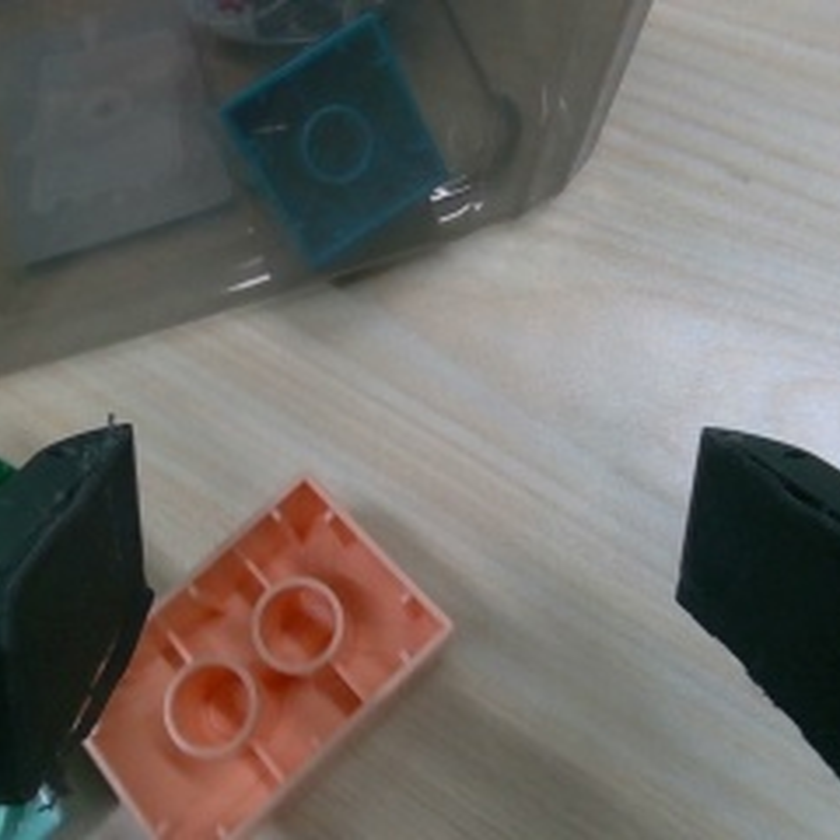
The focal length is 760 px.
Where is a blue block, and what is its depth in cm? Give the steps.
Pixel: (327, 131)
Opposite edges: (295, 61), (388, 217)
Size in pixels = √((388 - 295)² + (217 - 61)²) = 182 px
Real size ≈ 3.1 cm
Depth = focal length × real size / size in pixels = 760 × 3.1 / 182 = 12.9 cm
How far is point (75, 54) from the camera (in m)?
0.186
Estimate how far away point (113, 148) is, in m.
0.172
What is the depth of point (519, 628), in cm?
12.4
